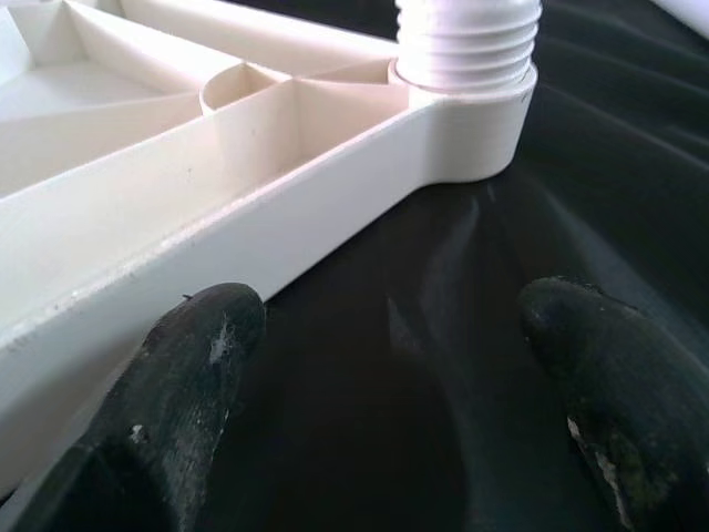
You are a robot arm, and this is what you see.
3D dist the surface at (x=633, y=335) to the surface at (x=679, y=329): 0.078 m
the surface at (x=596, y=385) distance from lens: 0.071 m
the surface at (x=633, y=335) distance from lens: 0.069 m
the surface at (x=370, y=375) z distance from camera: 0.120 m
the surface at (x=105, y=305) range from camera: 0.089 m
